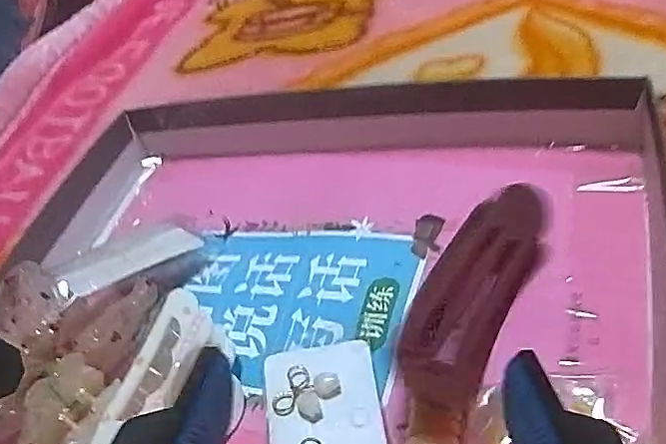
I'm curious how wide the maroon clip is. The maroon clip: about 3.3 cm.
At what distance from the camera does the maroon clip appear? I'd say 21.2 cm.
